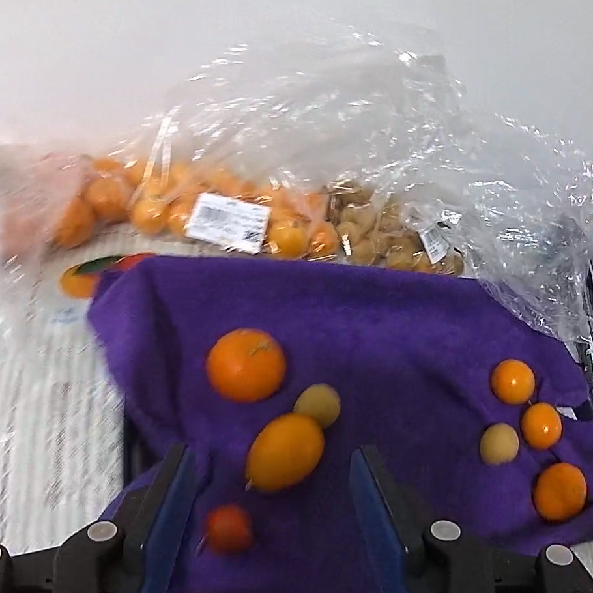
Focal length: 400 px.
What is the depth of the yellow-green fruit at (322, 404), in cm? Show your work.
Real size ≈ 2.4 cm
Endpoints: (302, 393), (339, 414)
Apparent size = √((339 − 302)² + (414 − 393)²) = 43 px
Depth = focal length × real size ÷ apparent size = 400 × 2.4 ÷ 43 = 22.3 cm
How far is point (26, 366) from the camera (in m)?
0.21
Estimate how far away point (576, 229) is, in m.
0.27
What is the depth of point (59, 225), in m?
0.25
